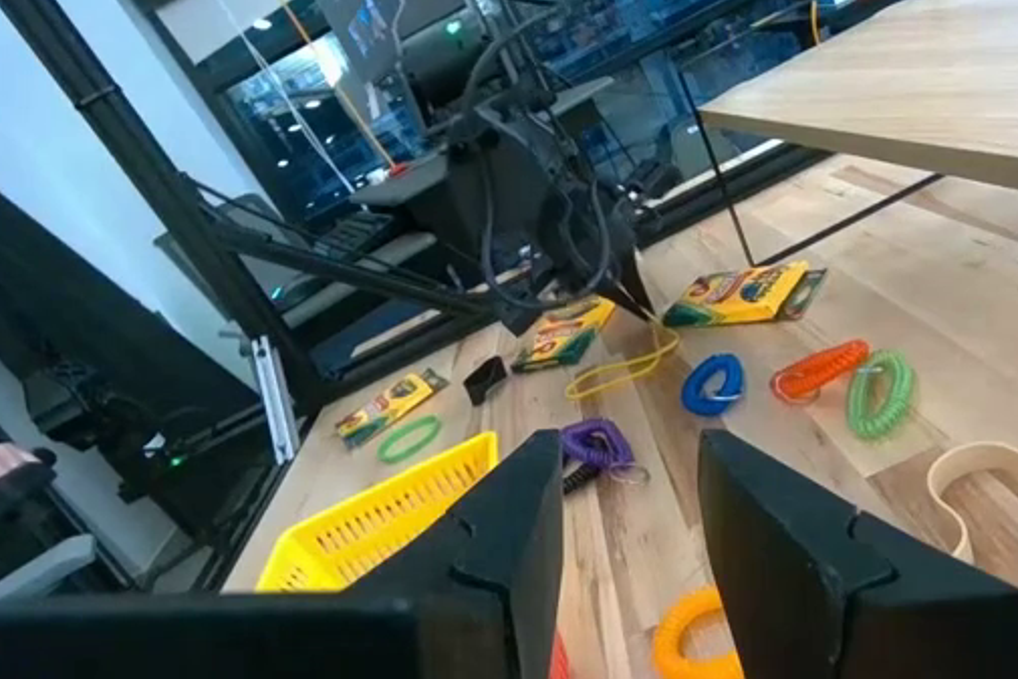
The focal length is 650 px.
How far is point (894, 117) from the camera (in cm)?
28.1
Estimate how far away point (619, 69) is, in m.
3.477
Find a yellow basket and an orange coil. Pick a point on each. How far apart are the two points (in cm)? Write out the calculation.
Yellow basket: at (335, 545), depth ~ 40.5 cm
Orange coil: at (801, 379), depth ~ 38.4 cm
Difference in the image plane ~ 30.2 cm
Depth difference = 40.5 - 38.4 = 2.1 cm
Distance = sqrt(difference in the image plane**2 + depth difference**2) = sqrt(30.2**2 + 2.1**2) = 30.3 cm
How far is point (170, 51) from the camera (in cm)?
317.0
